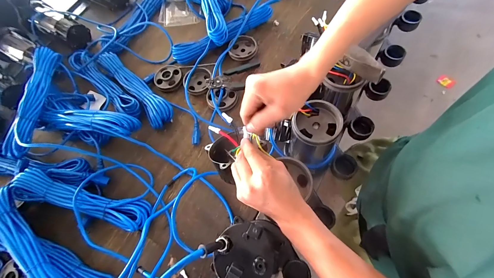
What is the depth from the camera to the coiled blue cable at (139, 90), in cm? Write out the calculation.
Edge pixels: (108, 52), (168, 122)
Real size parallel to the image plane ≈ 28.2 cm
Size in pixels = sqrt((168 - 108)^2 + (122 - 52)^2) = 92 px
Focal length ≈ 230 px
Distance = focal length * real size / size in pixels = 230 * 28.2 / 92 = 70.5 cm
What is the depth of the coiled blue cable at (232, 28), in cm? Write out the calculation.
Edge pixels: (172, 57), (273, 10)
Real size parallel to the image plane ≈ 35.6 cm
Size in pixels = sqrt((273 - 172)^2 + (57 - 10)^2) = 111 px
Distance = focal length * real size / size in pixels = 230 * 35.6 / 111 = 73.8 cm
